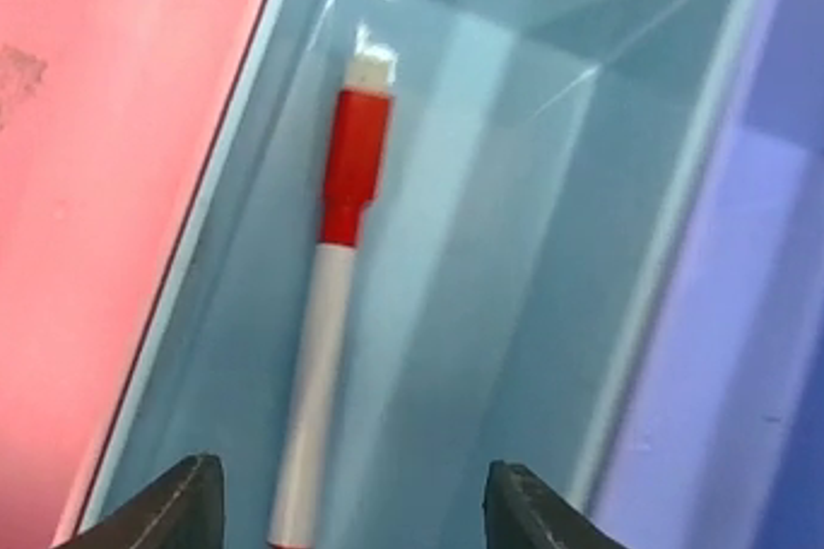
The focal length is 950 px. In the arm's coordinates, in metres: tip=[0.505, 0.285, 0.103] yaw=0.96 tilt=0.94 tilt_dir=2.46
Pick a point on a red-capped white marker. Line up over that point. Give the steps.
Red-capped white marker: pixel (360, 119)
Going straight down, the gripper lands at: (326, 466)
Offset right in the image ≈ 0.005 m
Offset up in the image ≈ 0.076 m
Image right, in the arm's axes = (cos(yaw), sin(yaw)) = (cos(0.96), sin(0.96)) = (0.574, 0.819)
Image up, in the arm's axes = (-sin(yaw), cos(yaw)) = (-0.819, 0.574)
Move = offset right × image right + offset up × image up = 0.005 × (0.574, 0.819) + 0.076 × (-0.819, 0.574) = (-0.059, 0.048) m
Target = tip + move = (0.505, 0.285) + (-0.059, 0.048) = (0.446, 0.333) m
Length of the move = √((-0.059)² + 0.048²) = 0.076 m
Lined up before moving (within 0.02 m)? 0.076 ≥ 0.02, so no
